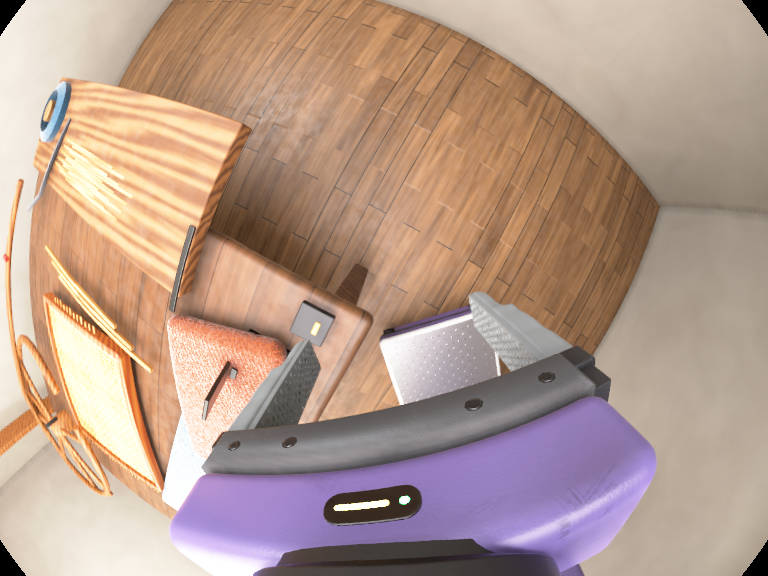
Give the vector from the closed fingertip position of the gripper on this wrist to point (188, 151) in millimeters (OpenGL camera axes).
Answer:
(-434, 331, -266)

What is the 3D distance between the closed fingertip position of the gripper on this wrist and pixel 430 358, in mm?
1075

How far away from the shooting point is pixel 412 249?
127.9 centimetres

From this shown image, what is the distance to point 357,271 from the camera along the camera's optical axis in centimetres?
112.4

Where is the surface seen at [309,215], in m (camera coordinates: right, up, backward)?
(-0.351, 0.342, -1.243)

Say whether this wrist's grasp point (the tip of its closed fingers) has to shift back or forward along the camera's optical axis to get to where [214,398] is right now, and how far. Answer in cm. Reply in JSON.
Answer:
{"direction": "forward", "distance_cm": 26.7}

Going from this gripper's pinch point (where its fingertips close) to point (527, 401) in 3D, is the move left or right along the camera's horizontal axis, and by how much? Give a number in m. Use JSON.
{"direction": "right", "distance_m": 0.028}

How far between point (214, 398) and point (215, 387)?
34mm

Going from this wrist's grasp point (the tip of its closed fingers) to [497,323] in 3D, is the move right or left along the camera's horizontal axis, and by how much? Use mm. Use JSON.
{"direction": "right", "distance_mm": 50}

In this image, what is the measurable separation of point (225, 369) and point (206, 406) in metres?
0.11

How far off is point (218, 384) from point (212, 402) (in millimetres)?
40

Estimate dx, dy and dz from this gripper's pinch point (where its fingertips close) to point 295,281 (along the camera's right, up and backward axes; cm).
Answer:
(-19.6, 4.5, -39.1)

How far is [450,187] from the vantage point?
47.63 inches

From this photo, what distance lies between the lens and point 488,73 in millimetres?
1058

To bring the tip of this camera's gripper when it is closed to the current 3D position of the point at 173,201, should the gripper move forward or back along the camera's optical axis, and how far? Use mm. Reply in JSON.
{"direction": "forward", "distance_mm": 291}

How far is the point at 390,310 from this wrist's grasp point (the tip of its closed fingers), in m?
1.17

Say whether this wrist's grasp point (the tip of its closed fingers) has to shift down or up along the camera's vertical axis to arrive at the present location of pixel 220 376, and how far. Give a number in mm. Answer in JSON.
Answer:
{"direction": "down", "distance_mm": 148}

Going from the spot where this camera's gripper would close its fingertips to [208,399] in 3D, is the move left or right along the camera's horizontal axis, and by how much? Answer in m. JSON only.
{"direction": "left", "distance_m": 0.324}

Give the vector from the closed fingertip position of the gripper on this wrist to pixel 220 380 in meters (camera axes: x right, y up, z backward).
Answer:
(-0.332, -0.154, -0.283)

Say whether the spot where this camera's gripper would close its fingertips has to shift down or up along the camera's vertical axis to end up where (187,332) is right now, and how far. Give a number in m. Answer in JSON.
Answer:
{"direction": "down", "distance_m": 0.073}
